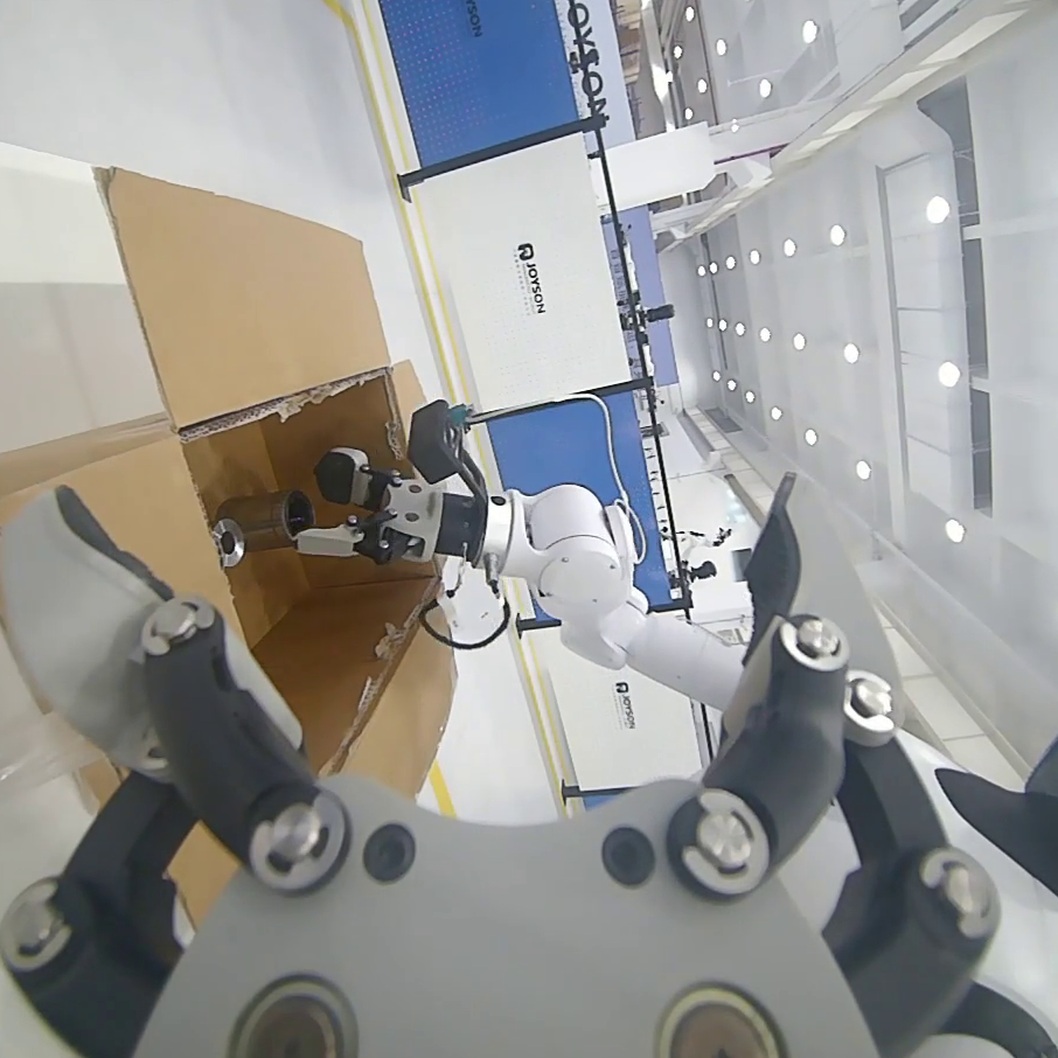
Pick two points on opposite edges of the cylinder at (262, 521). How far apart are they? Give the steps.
Actual size ≈ 5.1 cm
Opposite edges: (254, 495), (272, 549)
Size in pixels = sqrt((272 - 254)^2 + (549 - 495)^2) = 57 px
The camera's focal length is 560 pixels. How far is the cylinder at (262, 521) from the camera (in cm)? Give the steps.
Distance from the camera = focal length * actual size / size in pixels = 560 * 5.1 / 57 = 50.1 cm
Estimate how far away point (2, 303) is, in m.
0.343
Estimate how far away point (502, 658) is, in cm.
343.0
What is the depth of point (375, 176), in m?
2.751
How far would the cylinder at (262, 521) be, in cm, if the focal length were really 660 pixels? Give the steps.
Distance from the camera = focal length * actual size / size in pixels = 660 * 5.1 / 57 = 59.1 cm
